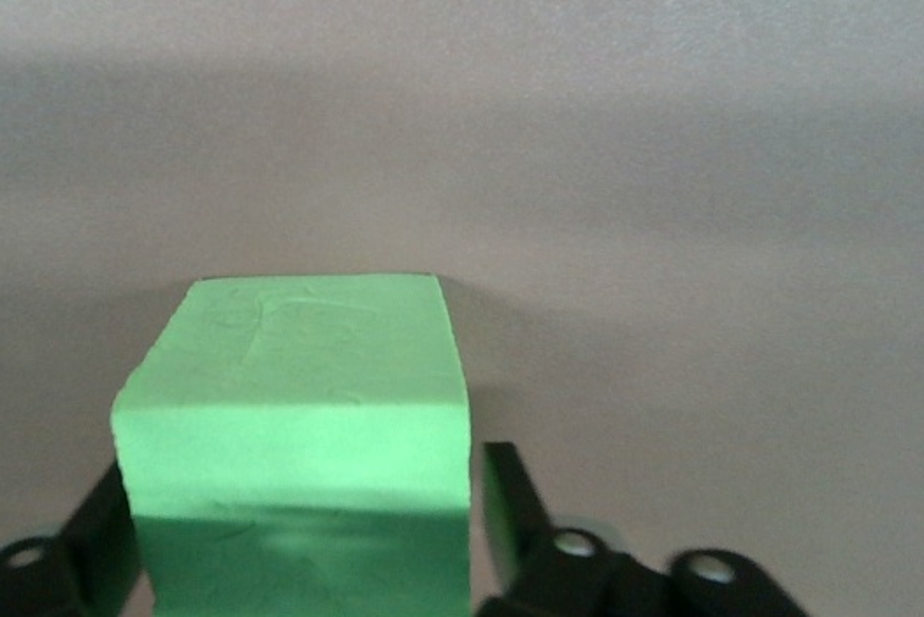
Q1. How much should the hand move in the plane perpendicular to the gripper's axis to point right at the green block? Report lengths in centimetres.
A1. left by 0.2 centimeters; up by 3.0 centimeters

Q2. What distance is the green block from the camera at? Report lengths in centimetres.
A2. roughly 11.3 centimeters

